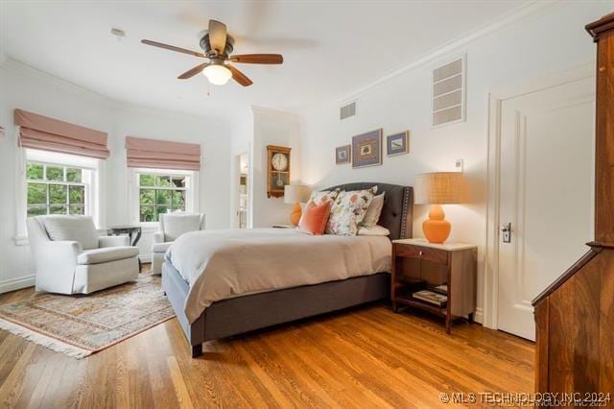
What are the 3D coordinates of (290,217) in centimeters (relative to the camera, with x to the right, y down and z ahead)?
(-28, 22, 481)

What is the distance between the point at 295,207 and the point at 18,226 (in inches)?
136

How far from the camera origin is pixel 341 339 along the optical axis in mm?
2268

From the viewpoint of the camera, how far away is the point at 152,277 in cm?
400

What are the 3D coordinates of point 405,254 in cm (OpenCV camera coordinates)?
(93, 48, 273)

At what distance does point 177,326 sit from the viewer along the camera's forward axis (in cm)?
248

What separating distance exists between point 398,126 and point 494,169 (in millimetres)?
1213

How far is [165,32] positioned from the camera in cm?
263

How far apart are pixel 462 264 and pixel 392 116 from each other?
73.2 inches

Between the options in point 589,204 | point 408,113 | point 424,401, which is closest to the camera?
point 424,401

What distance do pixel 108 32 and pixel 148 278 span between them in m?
2.92

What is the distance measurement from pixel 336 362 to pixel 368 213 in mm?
1649

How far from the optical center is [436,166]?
2951 millimetres

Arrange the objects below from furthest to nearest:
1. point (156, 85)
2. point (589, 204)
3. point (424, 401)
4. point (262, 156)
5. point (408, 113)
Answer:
point (262, 156)
point (156, 85)
point (408, 113)
point (589, 204)
point (424, 401)

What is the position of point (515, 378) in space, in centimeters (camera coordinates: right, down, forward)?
(126, 105, 175)

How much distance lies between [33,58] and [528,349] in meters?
5.53

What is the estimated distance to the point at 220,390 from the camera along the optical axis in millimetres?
1629

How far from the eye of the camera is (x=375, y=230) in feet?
10.1

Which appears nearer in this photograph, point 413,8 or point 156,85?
point 413,8

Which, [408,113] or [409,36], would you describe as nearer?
[409,36]

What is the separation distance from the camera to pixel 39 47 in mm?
2994

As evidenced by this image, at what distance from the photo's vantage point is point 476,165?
260 cm

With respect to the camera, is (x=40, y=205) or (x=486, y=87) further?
(x=40, y=205)
